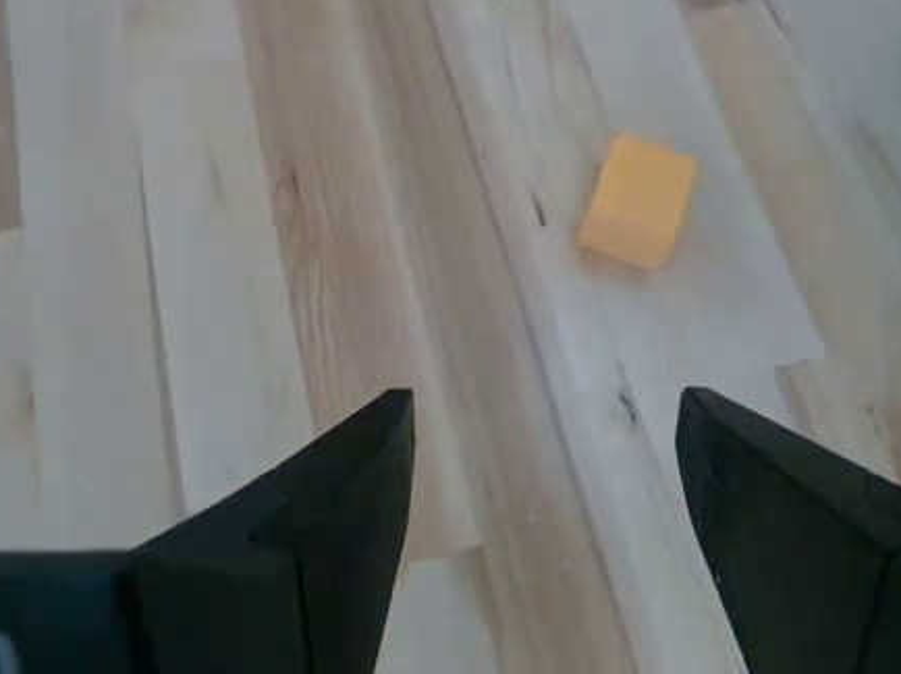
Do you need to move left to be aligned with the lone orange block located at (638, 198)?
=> no
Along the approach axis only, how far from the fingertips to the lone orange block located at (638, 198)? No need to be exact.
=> 12 centimetres
